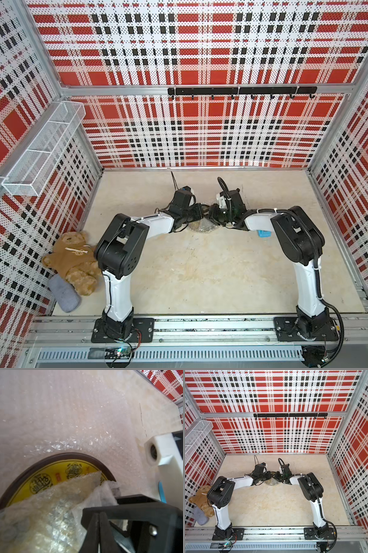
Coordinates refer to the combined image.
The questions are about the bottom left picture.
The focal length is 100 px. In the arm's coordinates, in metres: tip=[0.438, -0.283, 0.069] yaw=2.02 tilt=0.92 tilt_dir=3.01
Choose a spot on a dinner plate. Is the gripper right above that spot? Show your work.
Dinner plate: at (51, 472)
Spot straight below the gripper: (87, 514)
Offset right in the image ≈ -0.035 m
Offset up in the image ≈ 0.042 m
Image right, in the arm's axes = (cos(yaw), sin(yaw)) = (cos(2.02), sin(2.02)) = (-0.434, 0.901)
Image up, in the arm's axes = (-sin(yaw), cos(yaw)) = (-0.901, -0.434)
Move = offset right × image right + offset up × image up = -0.035 × (-0.434, 0.901) + 0.042 × (-0.901, -0.434) = (-0.023, -0.050) m
Goal = tip + move = (0.438, -0.283) + (-0.023, -0.050) = (0.415, -0.333) m
Length of the move = √((-0.023)² + (-0.050)²) = 0.055 m
Lined up (within 0.02 m)? 0.055 ≥ 0.02, so no
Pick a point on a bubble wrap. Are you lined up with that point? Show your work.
Bubble wrap: at (77, 417)
Spot straight below the gripper: (87, 514)
Offset right in the image ≈ -0.005 m
Offset up in the image ≈ 0.127 m
Image right, in the arm's axes = (cos(yaw), sin(yaw)) = (cos(2.02), sin(2.02)) = (-0.434, 0.901)
Image up, in the arm's axes = (-sin(yaw), cos(yaw)) = (-0.901, -0.434)
Move = offset right × image right + offset up × image up = -0.005 × (-0.434, 0.901) + 0.127 × (-0.901, -0.434) = (-0.112, -0.060) m
Goal = tip + move = (0.438, -0.283) + (-0.112, -0.060) = (0.326, -0.343) m
Length of the move = √((-0.112)² + (-0.060)²) = 0.127 m
Lined up (within 0.02 m)? 0.127 ≥ 0.02, so no
